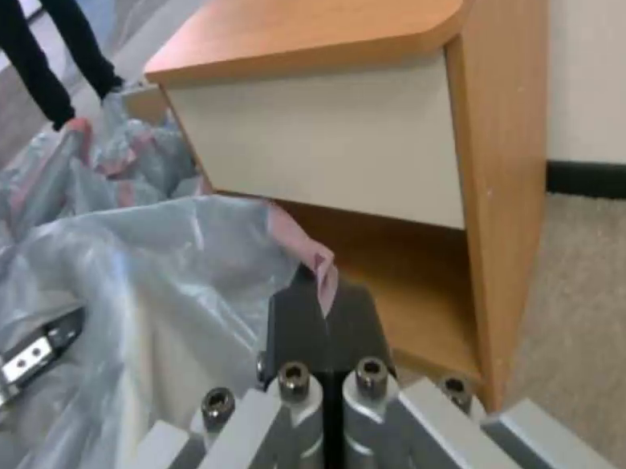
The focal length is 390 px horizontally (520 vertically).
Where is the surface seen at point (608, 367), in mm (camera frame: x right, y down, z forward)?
(399, 135, 551)

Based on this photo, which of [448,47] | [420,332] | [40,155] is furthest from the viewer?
[40,155]

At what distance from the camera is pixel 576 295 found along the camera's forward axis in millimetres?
616

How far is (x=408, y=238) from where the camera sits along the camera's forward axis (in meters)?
0.700

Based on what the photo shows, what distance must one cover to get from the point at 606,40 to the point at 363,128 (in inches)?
17.67

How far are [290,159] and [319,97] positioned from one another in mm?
99

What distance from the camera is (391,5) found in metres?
0.346

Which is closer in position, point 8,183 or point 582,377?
point 582,377

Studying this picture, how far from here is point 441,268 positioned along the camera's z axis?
2.115ft

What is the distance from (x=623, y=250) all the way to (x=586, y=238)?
47 mm

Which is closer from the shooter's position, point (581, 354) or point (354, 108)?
point (354, 108)

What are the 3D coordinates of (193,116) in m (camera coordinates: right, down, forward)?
(-0.164, -0.121, 0.524)

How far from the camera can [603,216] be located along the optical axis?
667 mm

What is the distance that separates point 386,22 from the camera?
332 mm

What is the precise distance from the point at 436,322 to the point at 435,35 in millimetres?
376

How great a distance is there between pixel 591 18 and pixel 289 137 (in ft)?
1.559

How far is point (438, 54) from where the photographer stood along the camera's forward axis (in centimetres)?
31.7

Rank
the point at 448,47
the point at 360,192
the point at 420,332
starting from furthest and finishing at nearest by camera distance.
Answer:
1. the point at 420,332
2. the point at 360,192
3. the point at 448,47

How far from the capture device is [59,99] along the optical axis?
5.230 feet

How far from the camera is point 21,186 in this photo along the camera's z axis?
83.1cm

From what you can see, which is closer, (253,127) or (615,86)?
(253,127)

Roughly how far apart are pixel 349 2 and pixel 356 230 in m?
0.408

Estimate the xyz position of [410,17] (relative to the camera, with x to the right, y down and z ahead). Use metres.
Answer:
(0.078, -0.132, 0.321)
